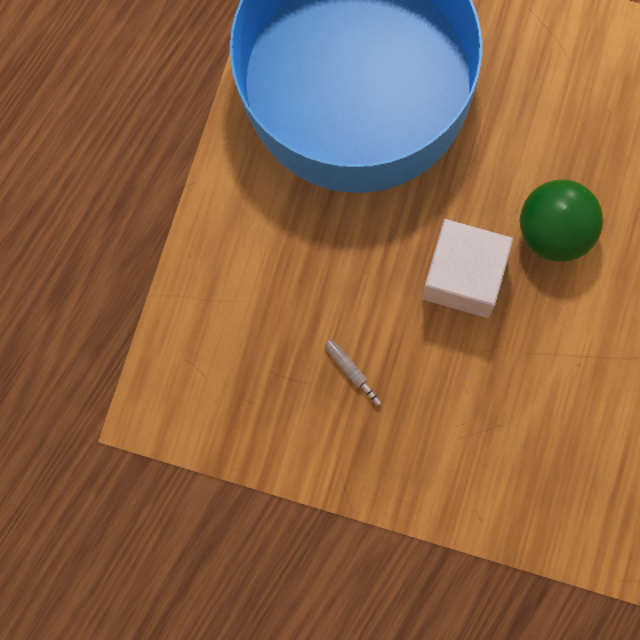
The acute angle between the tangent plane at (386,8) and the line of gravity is 90 degrees.
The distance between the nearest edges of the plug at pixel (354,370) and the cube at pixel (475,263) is 50 millimeters.
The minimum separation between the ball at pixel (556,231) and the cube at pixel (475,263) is 8 millimeters.
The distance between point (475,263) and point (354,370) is 85 millimeters.
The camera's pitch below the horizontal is 79 degrees.
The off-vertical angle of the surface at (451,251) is 90 degrees.
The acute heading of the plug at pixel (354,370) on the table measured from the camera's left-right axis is 51 degrees.
